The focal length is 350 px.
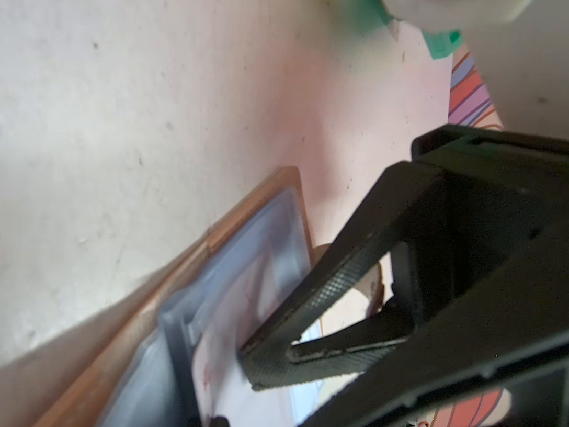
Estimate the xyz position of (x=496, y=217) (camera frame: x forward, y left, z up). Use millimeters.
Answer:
(119, -59, -2)

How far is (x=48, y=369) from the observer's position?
2.22 inches

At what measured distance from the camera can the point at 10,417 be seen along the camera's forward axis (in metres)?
0.050

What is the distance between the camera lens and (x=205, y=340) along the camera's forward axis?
9.5 cm

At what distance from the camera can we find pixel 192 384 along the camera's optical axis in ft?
0.291

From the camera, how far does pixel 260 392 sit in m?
0.128

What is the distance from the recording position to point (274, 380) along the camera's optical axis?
0.122 metres

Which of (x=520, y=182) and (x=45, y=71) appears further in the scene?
(x=520, y=182)

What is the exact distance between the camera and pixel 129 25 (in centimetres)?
6.6

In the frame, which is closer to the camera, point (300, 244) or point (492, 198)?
point (492, 198)

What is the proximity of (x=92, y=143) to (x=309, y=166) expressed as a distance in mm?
107

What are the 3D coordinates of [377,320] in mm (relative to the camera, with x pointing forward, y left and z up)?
(144, -34, -39)

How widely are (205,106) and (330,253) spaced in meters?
0.063

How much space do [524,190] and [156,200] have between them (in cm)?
9.5

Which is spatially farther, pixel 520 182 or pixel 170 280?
pixel 520 182

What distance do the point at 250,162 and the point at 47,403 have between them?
3.25 inches

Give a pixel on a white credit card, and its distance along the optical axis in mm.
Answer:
(236, 404), 113 mm

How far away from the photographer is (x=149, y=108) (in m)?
0.072
